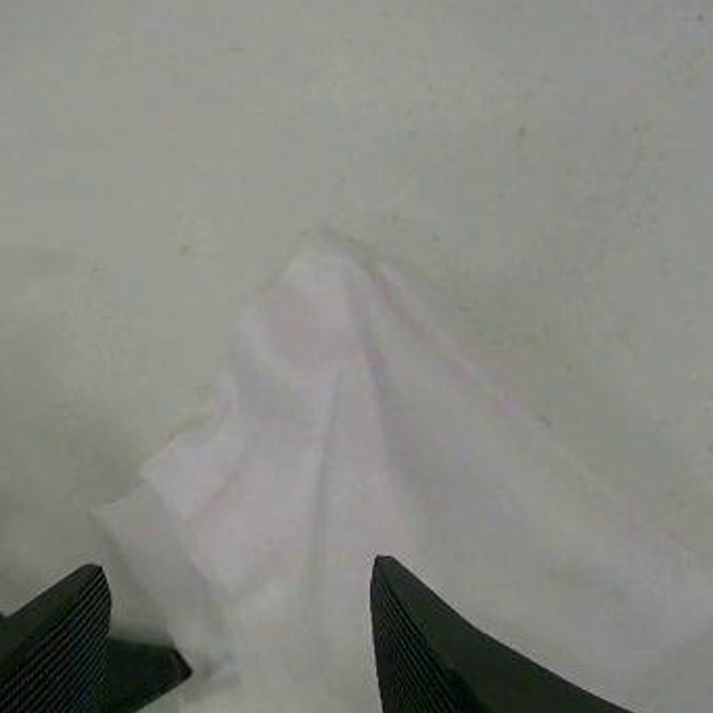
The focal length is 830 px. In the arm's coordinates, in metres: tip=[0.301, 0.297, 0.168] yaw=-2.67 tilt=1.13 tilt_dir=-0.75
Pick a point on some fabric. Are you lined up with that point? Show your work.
Fabric: pixel (356, 444)
Where the gripper would land, going straight down: (516, 583)
Gap right in the picture ~ -0.055 m
Gap up in the picture ~ 0.052 m
Picture right, in the arm's axes = (cos(yaw), sin(yaw)) = (cos(-2.67), sin(-2.67)) = (-0.891, -0.454)
Picture up, in the arm's axes = (-sin(yaw), cos(yaw)) = (0.454, -0.891)
Move = gap right * picture right + gap up * picture up = -0.055 * (-0.891, -0.454) + 0.052 * (0.454, -0.891) = (0.073, -0.021) m
New position = tip + move = (0.301, 0.297) + (0.073, -0.021) = (0.374, 0.276) m
Length of the move = sqrt(0.073**2 + (-0.021)**2) = 0.076 m
Lined up (within 0.02 m)? 0.076 >= 0.02, so no
